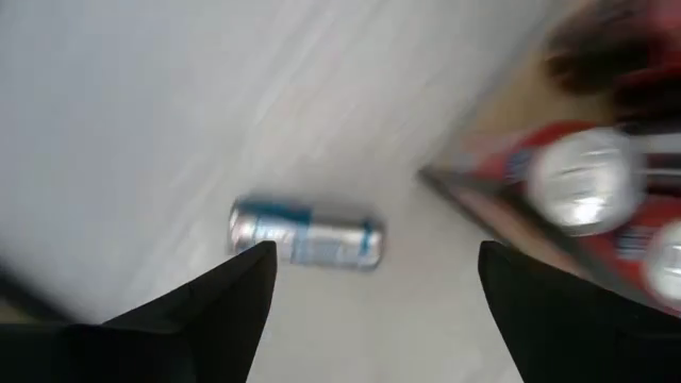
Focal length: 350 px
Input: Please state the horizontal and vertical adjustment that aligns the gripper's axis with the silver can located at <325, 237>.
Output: Left: 2.7 cm, then down: 8.6 cm.
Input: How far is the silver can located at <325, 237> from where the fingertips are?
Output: 20.2 cm.
